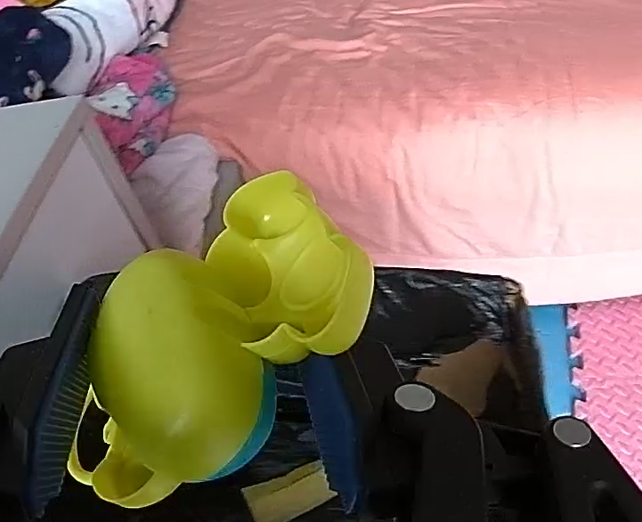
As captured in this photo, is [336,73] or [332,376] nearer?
[332,376]

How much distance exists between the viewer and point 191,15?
3.373 feet

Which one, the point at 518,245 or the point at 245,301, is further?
the point at 518,245

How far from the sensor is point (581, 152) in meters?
0.74

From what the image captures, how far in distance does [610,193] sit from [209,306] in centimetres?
82.5

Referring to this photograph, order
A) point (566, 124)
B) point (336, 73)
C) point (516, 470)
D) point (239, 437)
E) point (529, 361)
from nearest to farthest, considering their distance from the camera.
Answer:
point (516, 470) < point (239, 437) < point (529, 361) < point (566, 124) < point (336, 73)

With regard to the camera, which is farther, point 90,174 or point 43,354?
point 90,174

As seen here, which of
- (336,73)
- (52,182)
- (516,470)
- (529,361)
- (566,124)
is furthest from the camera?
(336,73)

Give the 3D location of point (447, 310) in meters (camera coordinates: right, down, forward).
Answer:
(0.079, 0.032, 0.336)

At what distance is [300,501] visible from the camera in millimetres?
450

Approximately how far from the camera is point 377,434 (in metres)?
0.08

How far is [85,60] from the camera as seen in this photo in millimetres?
682

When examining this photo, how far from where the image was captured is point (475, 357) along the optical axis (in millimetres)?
378

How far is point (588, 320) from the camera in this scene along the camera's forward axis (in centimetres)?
99.9

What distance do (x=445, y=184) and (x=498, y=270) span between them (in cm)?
21.2

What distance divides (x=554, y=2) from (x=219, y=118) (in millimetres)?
654

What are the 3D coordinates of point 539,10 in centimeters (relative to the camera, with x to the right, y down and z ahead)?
(41.8, -42.1, 86.3)

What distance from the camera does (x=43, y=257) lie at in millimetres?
345

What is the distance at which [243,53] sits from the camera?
903mm

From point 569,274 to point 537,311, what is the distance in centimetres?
14.2

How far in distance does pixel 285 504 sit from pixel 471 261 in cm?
56.7

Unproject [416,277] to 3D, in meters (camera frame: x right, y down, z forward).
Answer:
(0.058, 0.011, 0.332)

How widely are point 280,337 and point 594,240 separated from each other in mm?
877
